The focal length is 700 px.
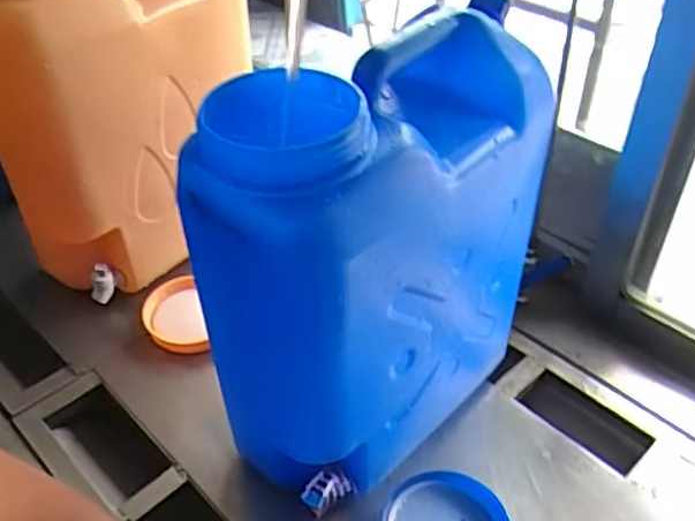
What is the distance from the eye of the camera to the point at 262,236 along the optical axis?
1.515 ft

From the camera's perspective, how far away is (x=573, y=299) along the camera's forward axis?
2.943 ft

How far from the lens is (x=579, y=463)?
2.426 ft

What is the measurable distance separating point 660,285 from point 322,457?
1.726ft

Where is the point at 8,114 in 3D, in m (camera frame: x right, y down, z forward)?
(-0.366, -0.157, 0.754)

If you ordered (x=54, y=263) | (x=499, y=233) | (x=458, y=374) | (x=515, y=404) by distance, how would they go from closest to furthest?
1. (x=499, y=233)
2. (x=458, y=374)
3. (x=515, y=404)
4. (x=54, y=263)

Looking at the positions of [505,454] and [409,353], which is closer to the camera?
[409,353]

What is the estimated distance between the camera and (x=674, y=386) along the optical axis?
0.834m

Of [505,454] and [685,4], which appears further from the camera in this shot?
[505,454]

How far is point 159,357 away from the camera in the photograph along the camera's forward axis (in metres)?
0.847

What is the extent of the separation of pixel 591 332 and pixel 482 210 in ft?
1.318

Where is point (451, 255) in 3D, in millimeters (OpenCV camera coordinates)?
(83, -4, 561)

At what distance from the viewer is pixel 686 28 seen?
25.62 inches

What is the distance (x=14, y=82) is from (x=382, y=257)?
472mm

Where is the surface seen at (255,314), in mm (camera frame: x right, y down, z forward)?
(-73, 42, 547)

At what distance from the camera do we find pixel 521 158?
0.589 m

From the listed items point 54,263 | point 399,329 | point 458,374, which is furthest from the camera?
point 54,263

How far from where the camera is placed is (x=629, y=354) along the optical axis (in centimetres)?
87.5

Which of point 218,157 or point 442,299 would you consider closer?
point 218,157

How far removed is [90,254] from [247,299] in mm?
408

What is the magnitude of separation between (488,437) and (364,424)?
238mm

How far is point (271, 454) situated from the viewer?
653 millimetres

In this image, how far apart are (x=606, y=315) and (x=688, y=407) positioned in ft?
0.472
